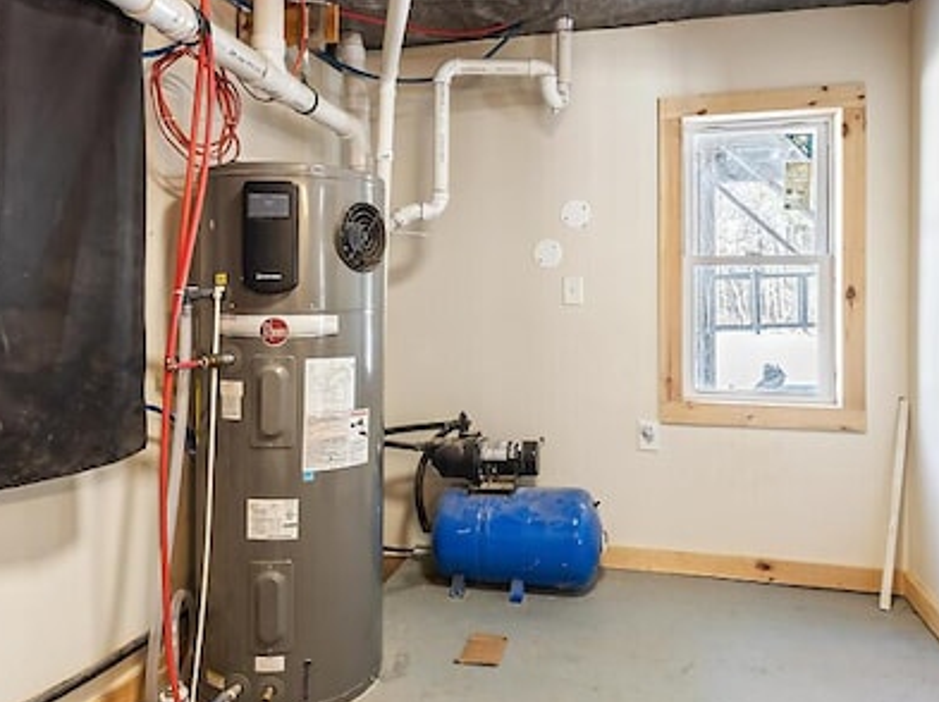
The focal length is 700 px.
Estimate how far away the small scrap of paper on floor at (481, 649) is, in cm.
228.1
